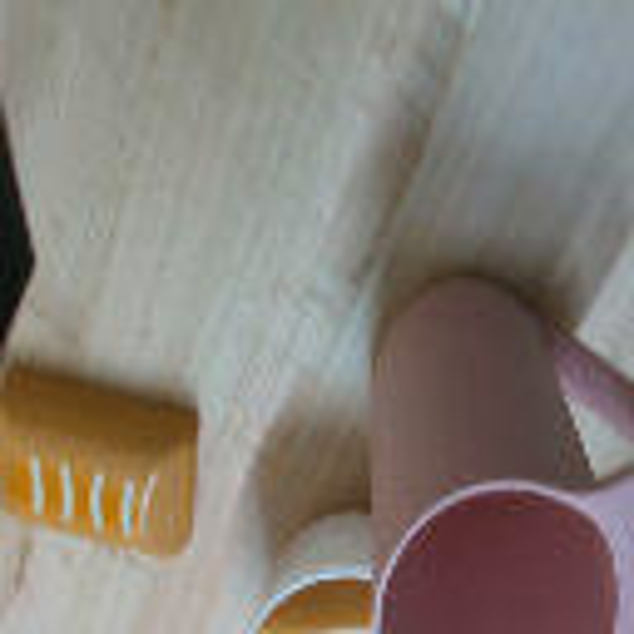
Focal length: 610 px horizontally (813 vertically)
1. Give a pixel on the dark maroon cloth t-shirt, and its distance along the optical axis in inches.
Not in view
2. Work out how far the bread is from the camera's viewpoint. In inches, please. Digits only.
11.1
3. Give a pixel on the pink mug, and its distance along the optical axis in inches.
(482, 473), 6.9 inches
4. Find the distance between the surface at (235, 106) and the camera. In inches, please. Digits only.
9.8
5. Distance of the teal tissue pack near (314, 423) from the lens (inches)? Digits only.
Not in the image
